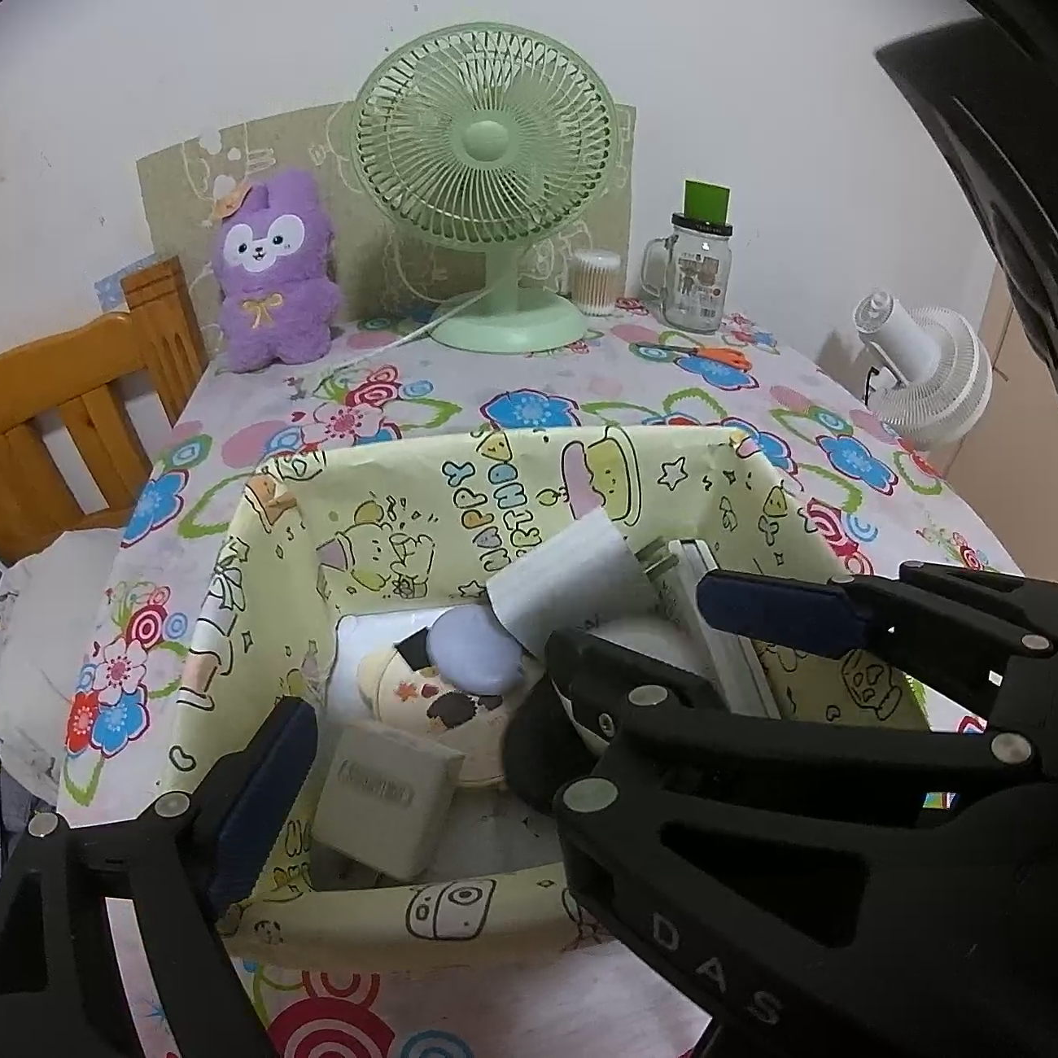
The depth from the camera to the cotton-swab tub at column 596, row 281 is 20.0 in.
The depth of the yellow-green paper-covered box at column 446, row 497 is 7.3 in.
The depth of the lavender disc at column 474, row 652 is 7.7 in.
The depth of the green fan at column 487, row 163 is 11.3 in.
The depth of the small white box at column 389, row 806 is 5.8 in.
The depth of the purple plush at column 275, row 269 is 15.8 in.
